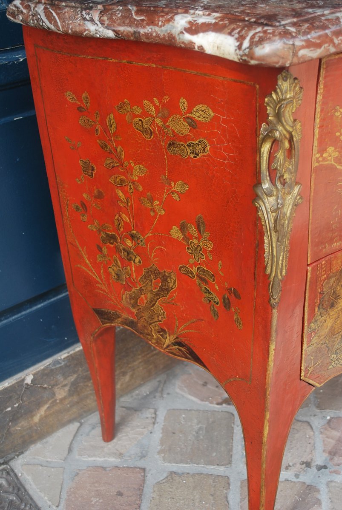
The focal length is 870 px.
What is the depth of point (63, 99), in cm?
133.3
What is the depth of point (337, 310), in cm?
128.6
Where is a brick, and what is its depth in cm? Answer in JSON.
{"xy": [123, 436], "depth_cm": 175.5}
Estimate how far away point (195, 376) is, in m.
1.928
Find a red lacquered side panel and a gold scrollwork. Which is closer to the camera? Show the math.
Red lacquered side panel: at (156, 193), depth ~ 126.5 cm
Gold scrollwork: at (283, 181), depth ~ 109.4 cm
Depths: 109.4 < 126.5
Closer: gold scrollwork
